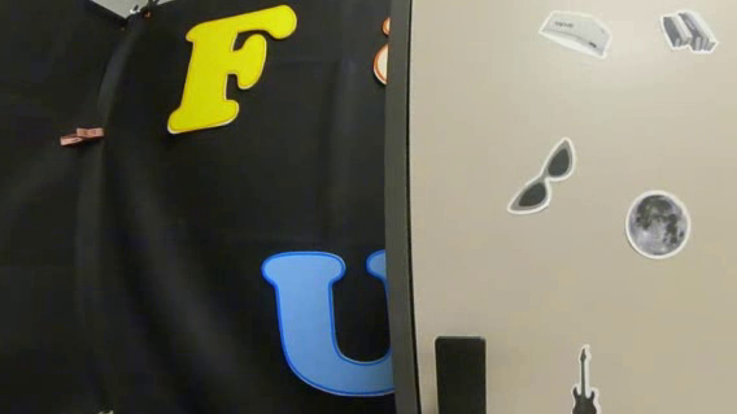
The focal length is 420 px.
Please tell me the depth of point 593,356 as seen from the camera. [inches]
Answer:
8.8 inches
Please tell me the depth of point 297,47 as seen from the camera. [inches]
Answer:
32.7 inches
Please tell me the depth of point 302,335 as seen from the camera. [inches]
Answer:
29.5 inches
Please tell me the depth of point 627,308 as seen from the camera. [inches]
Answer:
8.6 inches
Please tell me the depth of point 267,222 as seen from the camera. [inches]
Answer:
31.3 inches
